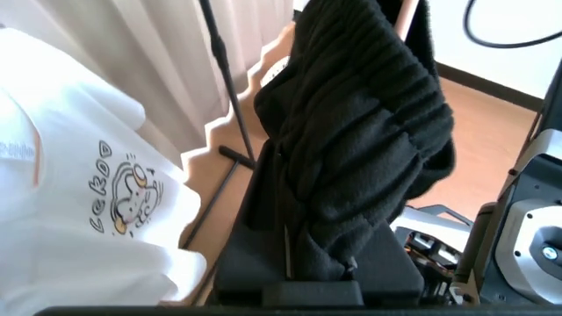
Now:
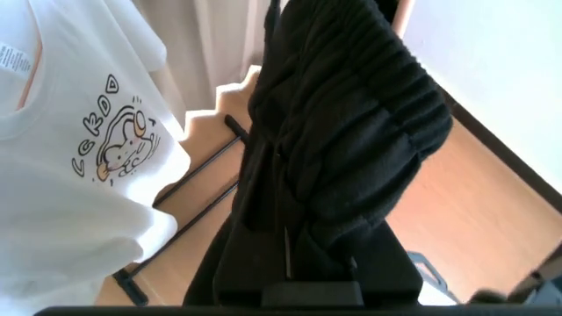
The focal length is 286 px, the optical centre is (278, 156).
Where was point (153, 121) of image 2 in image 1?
[151, 170]
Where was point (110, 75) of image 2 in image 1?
[100, 142]
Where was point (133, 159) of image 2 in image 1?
[144, 208]
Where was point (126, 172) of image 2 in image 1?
[142, 222]
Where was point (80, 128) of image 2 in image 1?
[88, 192]
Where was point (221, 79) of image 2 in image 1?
[204, 117]
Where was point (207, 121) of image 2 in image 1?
[204, 158]
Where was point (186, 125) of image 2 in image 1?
[184, 166]
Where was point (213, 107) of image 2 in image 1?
[205, 144]
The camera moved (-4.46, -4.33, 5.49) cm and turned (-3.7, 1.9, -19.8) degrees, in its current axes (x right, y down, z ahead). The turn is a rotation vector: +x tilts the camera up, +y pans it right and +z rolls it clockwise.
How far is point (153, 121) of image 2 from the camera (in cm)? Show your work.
Same point in image 1: (151, 170)
Lens distortion: small
With the camera's turn undone = (151, 170) rotated by (3.7, -1.9, 19.8) degrees = (145, 106)
Shift in y = 106 - 121 = -15 px
Pixels from centre = 106 - 156 = -50 px
Depth = (focal length · move down - pixels from centre · move ahead) / shift = (286 · (-4.33) - (-50) · 5.49) / (-15) = (-1238.38 - (-274.5)) / (-15) = -963.88 / (-15) = 64.3 cm
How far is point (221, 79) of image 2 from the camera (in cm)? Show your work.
Same point in image 1: (204, 117)
Lens distortion: small
With the camera's turn undone = (204, 117) rotated by (3.7, -1.9, 19.8) degrees = (214, 73)
Shift in x = 214 - 221 = -7 px, too small to triangulate
Depth ≈ 125.5 cm
